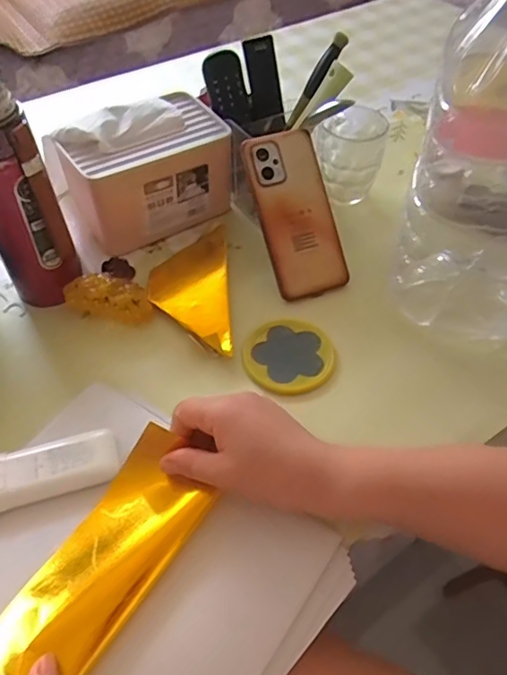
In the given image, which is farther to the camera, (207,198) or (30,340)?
(207,198)

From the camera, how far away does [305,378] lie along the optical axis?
19.02 inches

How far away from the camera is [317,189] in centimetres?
55.3

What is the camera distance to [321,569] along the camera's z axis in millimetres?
378

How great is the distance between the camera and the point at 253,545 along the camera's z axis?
1.238 ft

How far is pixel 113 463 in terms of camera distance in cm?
42.2

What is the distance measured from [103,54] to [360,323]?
1066 millimetres

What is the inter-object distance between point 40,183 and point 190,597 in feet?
1.153

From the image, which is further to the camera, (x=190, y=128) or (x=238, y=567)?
(x=190, y=128)

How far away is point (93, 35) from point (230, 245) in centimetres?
90.8

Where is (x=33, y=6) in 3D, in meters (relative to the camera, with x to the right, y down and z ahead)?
(-0.498, -0.749, 1.224)

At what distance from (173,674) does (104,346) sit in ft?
0.966

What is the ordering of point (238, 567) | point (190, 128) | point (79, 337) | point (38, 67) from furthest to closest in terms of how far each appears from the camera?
point (38, 67), point (190, 128), point (79, 337), point (238, 567)

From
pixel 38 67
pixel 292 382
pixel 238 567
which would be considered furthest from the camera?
pixel 38 67

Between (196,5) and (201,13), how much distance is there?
22 millimetres

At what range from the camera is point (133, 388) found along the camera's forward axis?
1.671 ft

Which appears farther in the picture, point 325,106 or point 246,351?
point 325,106

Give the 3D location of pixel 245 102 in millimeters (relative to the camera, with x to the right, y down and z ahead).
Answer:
(-9, -265, 611)

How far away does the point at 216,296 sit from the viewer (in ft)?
1.743

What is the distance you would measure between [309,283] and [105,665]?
0.366 m

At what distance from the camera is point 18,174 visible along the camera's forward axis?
1.432 ft

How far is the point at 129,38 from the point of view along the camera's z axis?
125.9cm

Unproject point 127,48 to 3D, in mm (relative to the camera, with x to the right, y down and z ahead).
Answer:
(-294, -675, 1264)
